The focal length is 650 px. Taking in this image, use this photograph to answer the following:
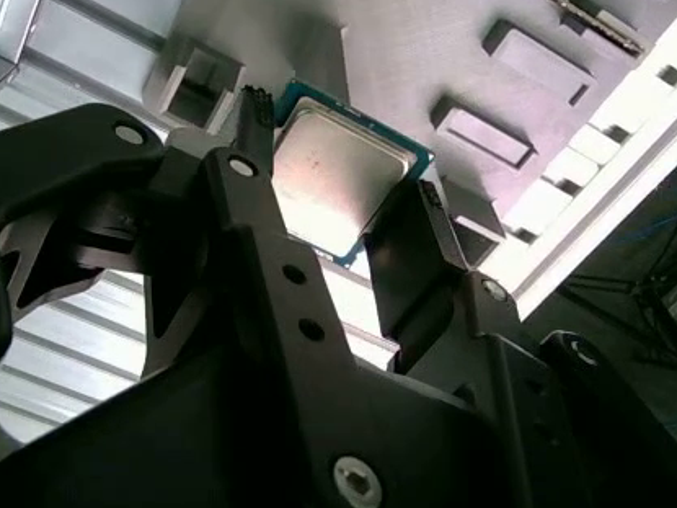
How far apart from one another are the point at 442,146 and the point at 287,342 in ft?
0.992

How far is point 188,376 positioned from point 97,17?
11.65 inches

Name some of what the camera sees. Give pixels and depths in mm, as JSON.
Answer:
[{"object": "cpu", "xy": [335, 173], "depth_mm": 149}]

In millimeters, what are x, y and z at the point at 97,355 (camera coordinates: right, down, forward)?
(-173, 73, 454)

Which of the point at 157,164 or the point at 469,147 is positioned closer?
the point at 157,164

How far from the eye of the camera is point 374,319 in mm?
448

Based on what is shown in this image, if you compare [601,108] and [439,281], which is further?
[601,108]

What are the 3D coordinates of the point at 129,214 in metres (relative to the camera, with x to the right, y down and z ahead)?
(-0.034, -0.006, 0.104)

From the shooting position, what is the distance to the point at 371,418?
0.074m

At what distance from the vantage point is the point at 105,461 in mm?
62

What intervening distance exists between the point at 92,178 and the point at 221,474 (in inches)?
1.97

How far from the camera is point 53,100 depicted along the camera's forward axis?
341mm

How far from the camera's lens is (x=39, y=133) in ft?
0.308

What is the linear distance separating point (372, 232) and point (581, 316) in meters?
1.490

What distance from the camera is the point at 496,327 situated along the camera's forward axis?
11.4 cm

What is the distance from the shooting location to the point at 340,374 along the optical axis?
78mm

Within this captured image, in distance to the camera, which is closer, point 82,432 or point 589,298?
point 82,432

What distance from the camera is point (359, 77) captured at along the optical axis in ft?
1.105
